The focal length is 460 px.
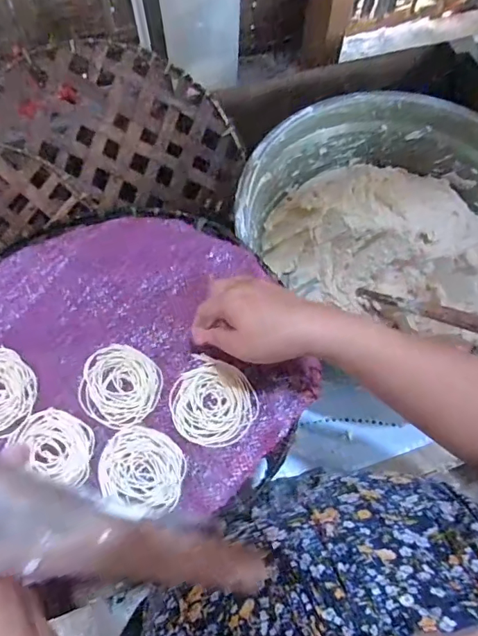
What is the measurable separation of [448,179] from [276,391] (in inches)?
18.87

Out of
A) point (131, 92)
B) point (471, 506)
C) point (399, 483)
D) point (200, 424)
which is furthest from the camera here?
point (131, 92)

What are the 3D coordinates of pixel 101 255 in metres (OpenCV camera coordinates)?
(-0.146, -0.064, 0.494)

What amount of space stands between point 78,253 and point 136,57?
0.971 ft

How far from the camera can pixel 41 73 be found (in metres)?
0.598

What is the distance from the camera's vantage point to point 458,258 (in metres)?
0.636

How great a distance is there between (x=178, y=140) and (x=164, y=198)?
7.8 centimetres

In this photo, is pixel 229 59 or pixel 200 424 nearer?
pixel 200 424

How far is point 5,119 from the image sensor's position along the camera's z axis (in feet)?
1.932

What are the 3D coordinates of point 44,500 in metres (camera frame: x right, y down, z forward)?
(-0.096, 0.090, 0.216)

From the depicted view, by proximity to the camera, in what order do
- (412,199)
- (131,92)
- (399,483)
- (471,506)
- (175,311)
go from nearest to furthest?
(471,506) < (399,483) < (175,311) < (131,92) < (412,199)

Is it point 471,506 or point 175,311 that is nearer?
point 471,506

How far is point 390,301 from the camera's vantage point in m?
0.661

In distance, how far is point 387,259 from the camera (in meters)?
0.689

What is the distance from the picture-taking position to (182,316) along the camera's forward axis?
1.555ft

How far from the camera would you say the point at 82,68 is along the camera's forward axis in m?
0.609

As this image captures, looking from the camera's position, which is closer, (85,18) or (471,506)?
(471,506)

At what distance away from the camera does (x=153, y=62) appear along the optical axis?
2.054 feet

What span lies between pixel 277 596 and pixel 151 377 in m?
0.231

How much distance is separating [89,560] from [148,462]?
7.89 inches

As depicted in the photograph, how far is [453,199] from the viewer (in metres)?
0.687

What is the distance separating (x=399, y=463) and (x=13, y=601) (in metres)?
0.522

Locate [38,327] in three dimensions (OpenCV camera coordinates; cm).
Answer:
(-20.2, 1.1, 46.0)
